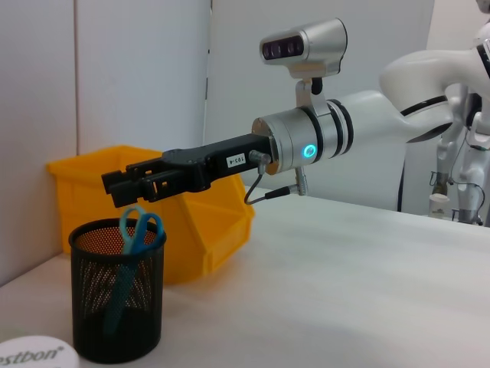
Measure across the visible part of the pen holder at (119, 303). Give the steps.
Real span: about 7.6 cm
Opposite edges: (71, 286), (162, 283)
Span in pixels = sqrt((162 - 71)^2 + (286 - 283)^2) = 91 px
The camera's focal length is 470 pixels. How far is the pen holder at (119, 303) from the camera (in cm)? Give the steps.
Depth = focal length * real span / span in pixels = 470 * 7.6 / 91 = 39.3 cm
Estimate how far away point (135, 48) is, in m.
0.681
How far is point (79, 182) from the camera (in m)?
0.542
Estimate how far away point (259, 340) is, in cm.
45.6
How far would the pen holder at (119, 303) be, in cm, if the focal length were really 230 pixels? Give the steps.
Depth = focal length * real span / span in pixels = 230 * 7.6 / 91 = 19.2 cm
